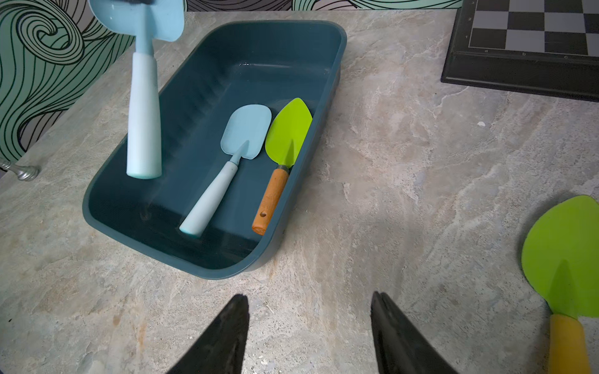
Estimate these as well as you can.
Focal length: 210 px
Tell me the along-axis distance from the gripper's tips to the dark teal storage box @ x=246, y=64. In cm, please.
~39.0 centimetres
State the lateral offset of the green shovel @ x=288, y=129 with respect to the gripper tips. In cm, please.
2.3 centimetres to the left
How far must the end effector travel sideways and vertically to aim directly at the dark teal storage box @ x=246, y=64? In cm, please.
11.1 centimetres to the left, 10.2 centimetres up
Along the approach direction, how far must the gripper still advance to reach the green shovel @ x=288, y=129? In cm, please.
~23.8 centimetres
